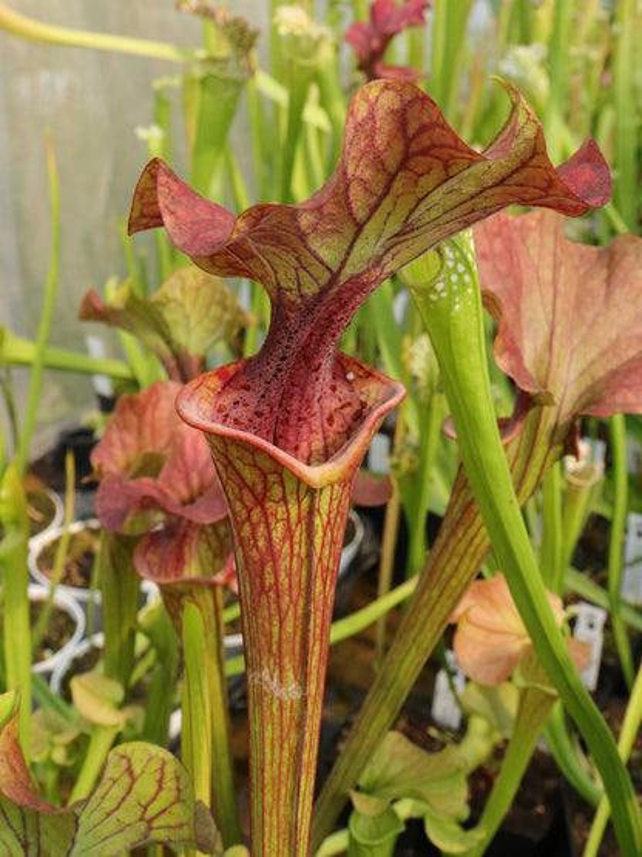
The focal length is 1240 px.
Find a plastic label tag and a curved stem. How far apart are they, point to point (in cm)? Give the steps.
Plastic label tag: at (591, 636), depth ~ 62.7 cm
Curved stem: at (618, 544), depth ~ 61.1 cm
Offset in the image plane ~ 4.9 cm
Depth offset = 62.7 - 61.1 = 1.6 cm
Distance = sqrt(offset in the image plane**2 + depth offset**2) = sqrt(4.9**2 + 1.6**2) = 5.2 cm
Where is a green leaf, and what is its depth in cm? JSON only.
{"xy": [173, 318], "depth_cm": 51.4}
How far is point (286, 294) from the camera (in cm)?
36.1
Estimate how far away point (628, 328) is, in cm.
44.1
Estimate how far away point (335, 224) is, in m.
0.34
